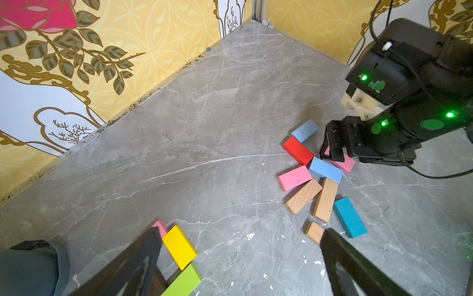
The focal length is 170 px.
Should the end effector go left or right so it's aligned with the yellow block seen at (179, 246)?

Left

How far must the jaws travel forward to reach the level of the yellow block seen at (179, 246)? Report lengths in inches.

4.5 in

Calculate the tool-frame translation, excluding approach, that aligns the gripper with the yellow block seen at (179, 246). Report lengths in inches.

Left: 3.9 in, then down: 7.3 in

